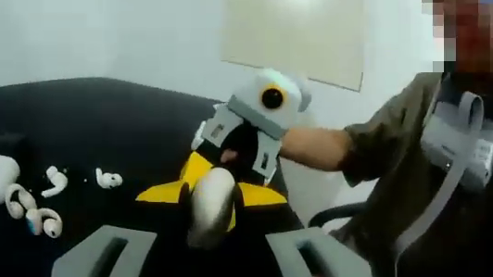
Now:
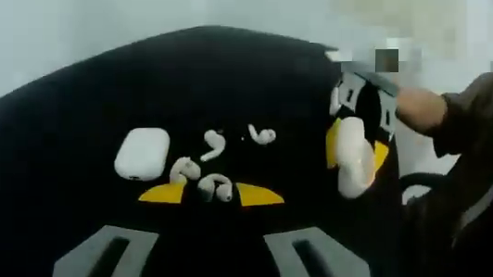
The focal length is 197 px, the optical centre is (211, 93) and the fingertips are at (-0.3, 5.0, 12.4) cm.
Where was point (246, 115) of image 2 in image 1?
[102, 160]
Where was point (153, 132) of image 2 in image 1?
[5, 159]
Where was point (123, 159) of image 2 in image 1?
out of view
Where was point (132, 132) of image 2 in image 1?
out of view
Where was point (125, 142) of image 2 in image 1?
out of view
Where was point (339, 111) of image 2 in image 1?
[201, 146]
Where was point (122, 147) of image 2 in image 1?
out of view
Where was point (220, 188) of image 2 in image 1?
[45, 222]
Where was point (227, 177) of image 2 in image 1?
[58, 213]
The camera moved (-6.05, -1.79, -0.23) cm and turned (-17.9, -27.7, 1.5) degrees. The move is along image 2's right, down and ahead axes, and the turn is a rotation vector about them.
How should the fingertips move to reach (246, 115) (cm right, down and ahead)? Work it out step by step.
In image 1: (102, 160)
Lens distortion: too large to triangulate
Depth by eye ≈ 23.6 cm
Right of the camera = (x - centre x) * depth / focal length = (246 - 211) * 23.6 / 197 = 4.2 cm
Down from the camera = (y - centre y) * depth / focal length = (115 - 93) * 23.6 / 197 = 2.6 cm
Offset = (right, down, depth) - fingertips = (4.2, 2.6, 23.6) - (-0.3, 5.0, 12.4) = (4.5, -2.4, 11.2) cm
Would closing now pinch that exact spot? no
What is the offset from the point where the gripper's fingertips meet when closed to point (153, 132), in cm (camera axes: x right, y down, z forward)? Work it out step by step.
In image 1: (5, 159)
Lens distortion: too large to triangulate
Depth by eye ≈ 17.9 cm
Right of the camera ≈ -5.6 cm
Down from the camera ≈ 3.6 cm
Offset = (right, down, depth) - fingertips = (-5.6, 3.6, 17.9) - (-0.3, 5.0, 12.4) = (-5.3, -1.4, 5.5) cm
Would closing now pinch that exact spot? no
